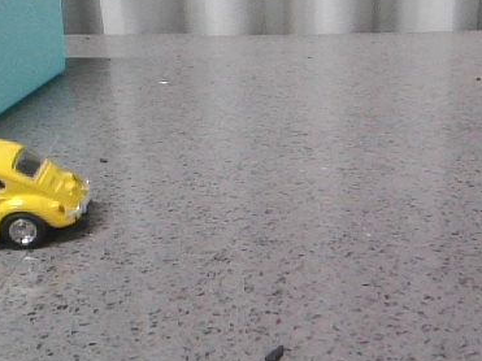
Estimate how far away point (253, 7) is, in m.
0.746
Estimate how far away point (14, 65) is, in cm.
47.2
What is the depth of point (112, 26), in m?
0.727
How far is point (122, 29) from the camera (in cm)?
72.5
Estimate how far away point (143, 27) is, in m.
0.739
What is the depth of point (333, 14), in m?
0.711
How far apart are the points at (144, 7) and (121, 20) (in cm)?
3.2
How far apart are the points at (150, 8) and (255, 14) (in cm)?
12.2
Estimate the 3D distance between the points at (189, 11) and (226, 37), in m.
0.110
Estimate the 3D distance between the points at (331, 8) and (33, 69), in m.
0.339
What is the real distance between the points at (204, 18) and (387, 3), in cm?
22.4
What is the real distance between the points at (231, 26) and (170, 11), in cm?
10.6
